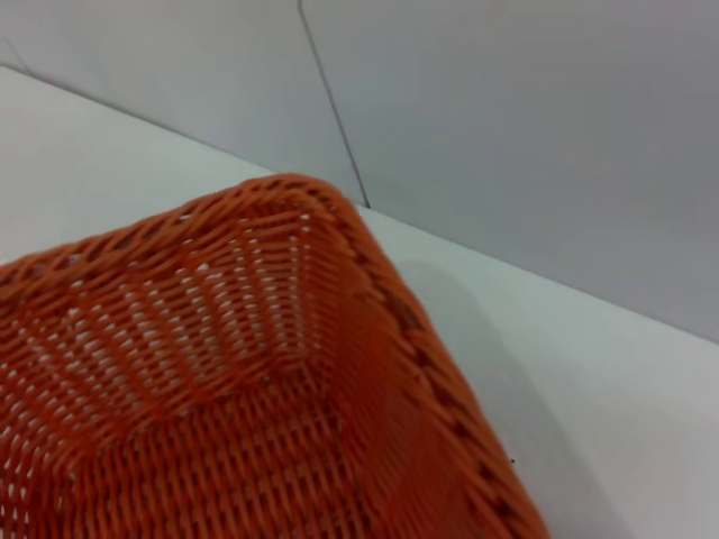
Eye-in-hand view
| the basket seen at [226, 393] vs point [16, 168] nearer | basket seen at [226, 393] |
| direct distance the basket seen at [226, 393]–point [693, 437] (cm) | 20 |
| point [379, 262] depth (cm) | 23 |
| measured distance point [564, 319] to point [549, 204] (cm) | 6 |
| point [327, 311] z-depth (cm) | 28 |
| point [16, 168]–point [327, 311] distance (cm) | 35 |
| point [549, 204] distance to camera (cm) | 29 |
